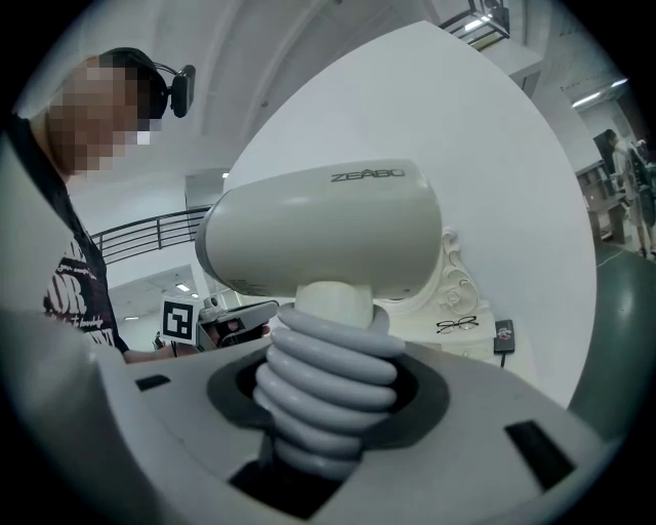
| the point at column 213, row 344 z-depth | 18.8 centimeters. |
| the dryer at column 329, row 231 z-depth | 7.6 centimeters. |
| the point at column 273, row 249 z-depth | 8.4 centimeters. |
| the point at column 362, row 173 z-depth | 7.9 centimeters. |
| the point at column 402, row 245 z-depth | 7.2 centimeters. |
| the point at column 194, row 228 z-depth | 293.1 centimeters. |
